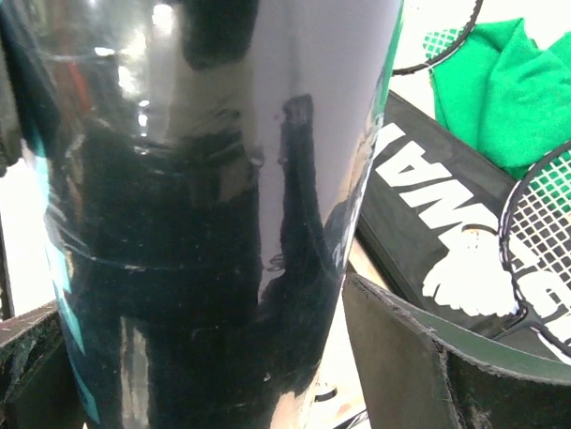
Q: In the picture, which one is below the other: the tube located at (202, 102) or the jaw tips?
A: the jaw tips
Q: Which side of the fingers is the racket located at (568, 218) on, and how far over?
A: right 11.2 inches
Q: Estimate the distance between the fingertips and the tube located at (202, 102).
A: 4.2 inches
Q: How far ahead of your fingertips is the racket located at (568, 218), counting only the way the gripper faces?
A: 5.7 inches
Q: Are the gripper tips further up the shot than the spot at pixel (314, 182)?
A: no
